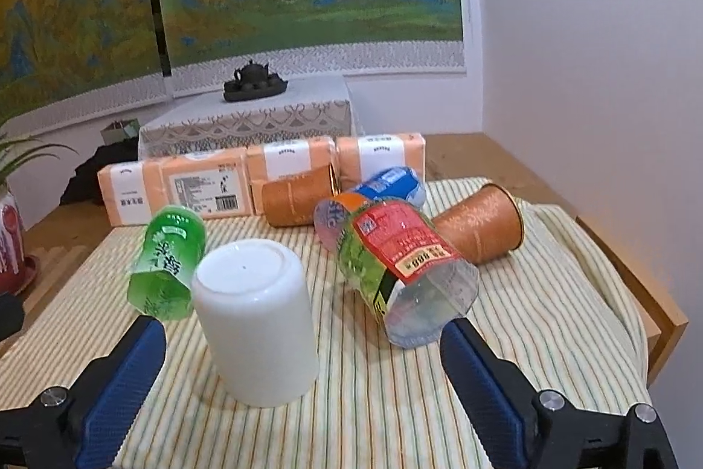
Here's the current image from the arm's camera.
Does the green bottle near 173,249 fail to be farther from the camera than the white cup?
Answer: No.
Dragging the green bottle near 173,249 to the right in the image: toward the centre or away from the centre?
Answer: Toward the centre.
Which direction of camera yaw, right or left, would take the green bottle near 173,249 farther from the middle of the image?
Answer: Right.
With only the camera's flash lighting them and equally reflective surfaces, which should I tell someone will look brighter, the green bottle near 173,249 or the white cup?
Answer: The white cup.
